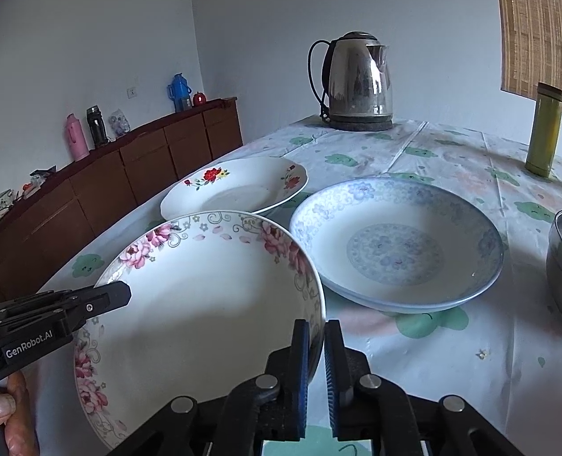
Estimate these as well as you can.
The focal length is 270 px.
Depth reading at the spot at (128, 188)?
Answer: 1683 mm.
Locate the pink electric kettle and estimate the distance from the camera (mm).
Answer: Not in this picture.
which one closer to camera, the wooden sideboard at (132, 173) or the spot at (174, 207)?
Answer: The spot at (174, 207).
distance the spot at (102, 151) and the spot at (252, 303)
Answer: 1894 mm.
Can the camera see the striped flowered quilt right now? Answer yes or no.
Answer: No.
